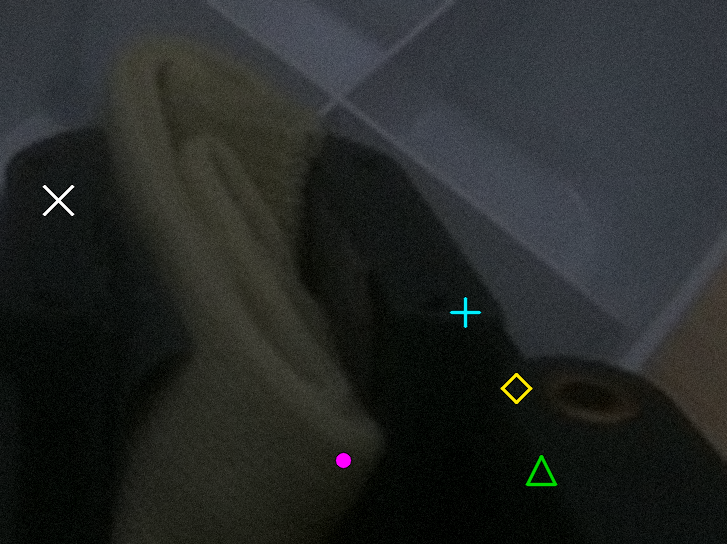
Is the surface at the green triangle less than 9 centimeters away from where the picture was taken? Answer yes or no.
Yes

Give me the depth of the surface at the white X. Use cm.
8.6

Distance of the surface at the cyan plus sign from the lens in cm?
8.0

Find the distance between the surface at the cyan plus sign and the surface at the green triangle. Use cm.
1.4

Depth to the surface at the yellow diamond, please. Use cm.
7.6

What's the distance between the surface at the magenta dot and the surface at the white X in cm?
3.0

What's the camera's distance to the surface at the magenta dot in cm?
7.8

